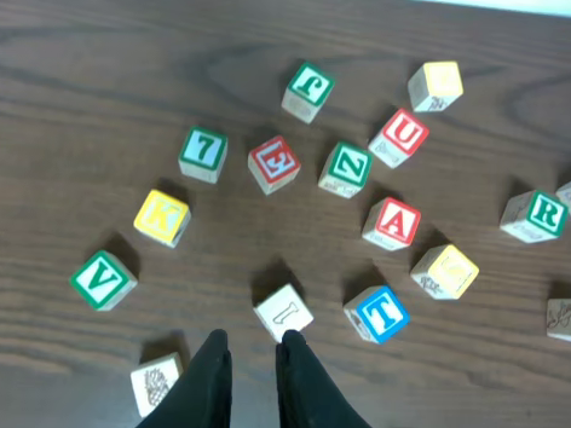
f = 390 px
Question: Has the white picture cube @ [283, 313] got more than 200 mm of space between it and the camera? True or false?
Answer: True.

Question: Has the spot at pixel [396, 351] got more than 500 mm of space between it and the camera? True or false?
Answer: False.

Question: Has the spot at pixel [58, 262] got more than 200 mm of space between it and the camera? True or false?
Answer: True.

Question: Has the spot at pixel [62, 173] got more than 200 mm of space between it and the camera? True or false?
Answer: True.

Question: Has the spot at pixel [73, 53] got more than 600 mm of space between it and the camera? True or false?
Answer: False.

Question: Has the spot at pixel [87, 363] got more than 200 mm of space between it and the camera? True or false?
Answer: True.

